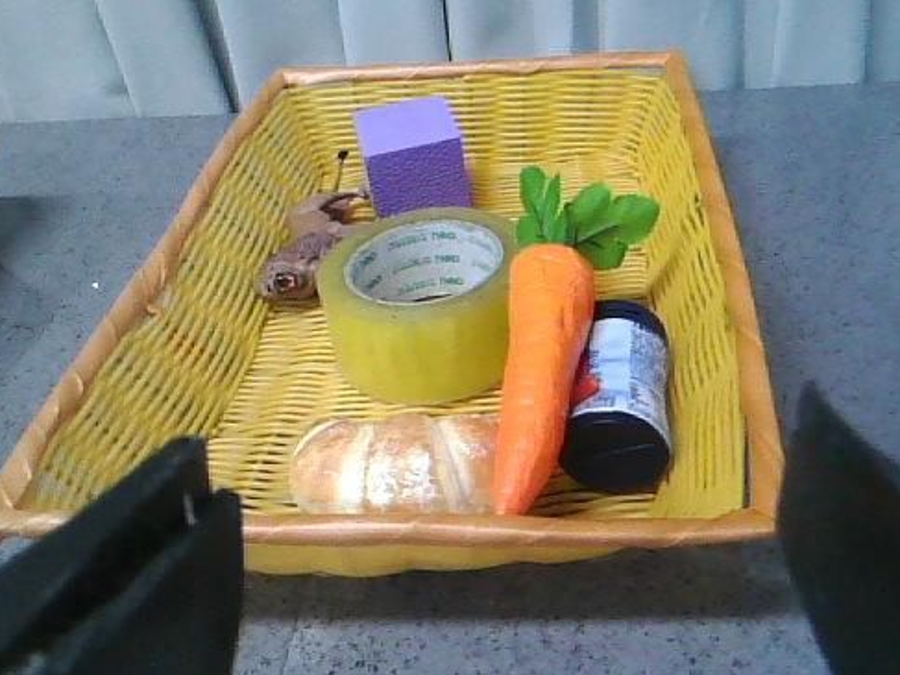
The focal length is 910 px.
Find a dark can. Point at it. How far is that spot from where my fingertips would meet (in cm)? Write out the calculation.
Where the fingertips would meet: pixel (507, 494), depth ≈ 11.7 cm
Dark can: pixel (620, 428), depth ≈ 36.5 cm
Forward = object depth - fingertip depth = 36.5 - 11.7 = 24.8 cm
Right of the fingertips ≈ 5.1 cm
Down from the fingertips ≈ 4.1 cm
Straight-line distance = √(forward² + right² + down²) = √(24.8² + 5.1² + 4.1²) = 25.6 cm
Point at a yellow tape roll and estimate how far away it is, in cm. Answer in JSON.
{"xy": [438, 311], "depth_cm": 42.4}
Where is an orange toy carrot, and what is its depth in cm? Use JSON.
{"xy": [583, 237], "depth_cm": 44.7}
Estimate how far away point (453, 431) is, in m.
0.360
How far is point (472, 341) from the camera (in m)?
0.429
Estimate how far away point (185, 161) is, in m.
0.716
